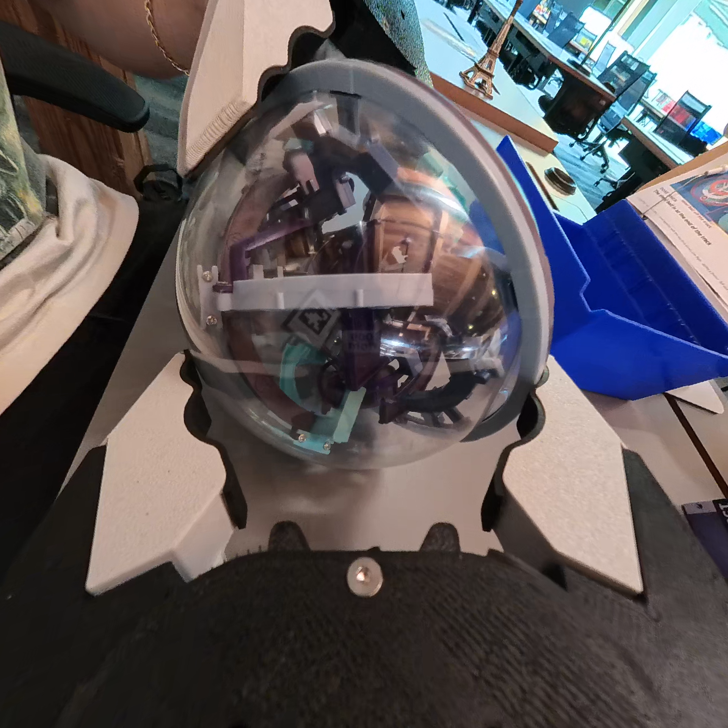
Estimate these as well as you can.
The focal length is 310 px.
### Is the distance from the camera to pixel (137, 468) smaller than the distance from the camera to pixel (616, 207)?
Yes

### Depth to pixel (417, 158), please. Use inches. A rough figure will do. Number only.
3

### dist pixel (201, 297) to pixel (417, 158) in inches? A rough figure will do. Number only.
3

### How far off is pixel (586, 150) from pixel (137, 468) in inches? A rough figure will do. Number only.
248

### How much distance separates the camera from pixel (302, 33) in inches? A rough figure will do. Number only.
4

